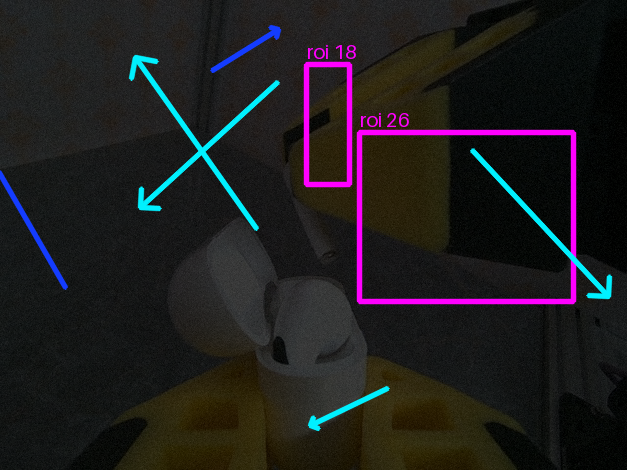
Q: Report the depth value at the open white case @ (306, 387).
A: ~0.064 m
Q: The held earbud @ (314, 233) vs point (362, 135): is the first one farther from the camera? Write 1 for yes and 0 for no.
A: 1
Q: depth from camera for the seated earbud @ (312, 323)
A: ~0.070 m
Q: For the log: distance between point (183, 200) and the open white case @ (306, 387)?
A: ~0.530 m
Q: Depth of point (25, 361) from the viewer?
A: ~0.310 m
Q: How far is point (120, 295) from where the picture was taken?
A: ~0.389 m
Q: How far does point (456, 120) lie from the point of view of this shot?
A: ~0.074 m
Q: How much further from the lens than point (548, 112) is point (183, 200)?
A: ~0.481 m
